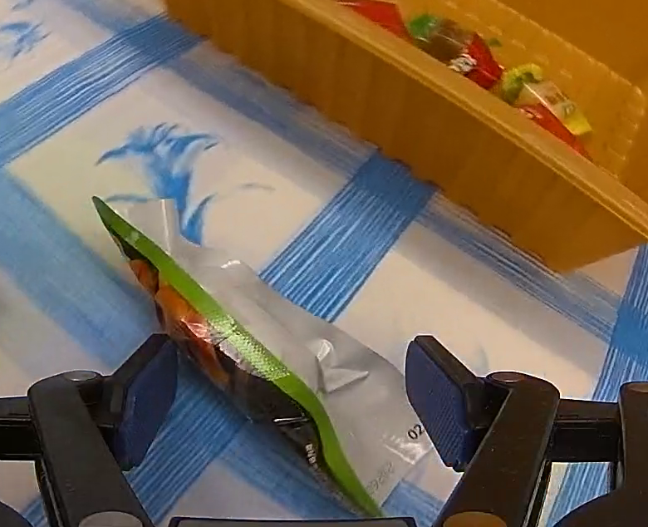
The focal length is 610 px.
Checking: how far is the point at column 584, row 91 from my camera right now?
29.3 cm or so.
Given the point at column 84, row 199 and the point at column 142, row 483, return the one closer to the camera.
The point at column 142, row 483 is closer.
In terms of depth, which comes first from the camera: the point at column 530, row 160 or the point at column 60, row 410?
The point at column 60, row 410 is nearer the lens.
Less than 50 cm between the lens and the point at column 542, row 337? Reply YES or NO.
YES
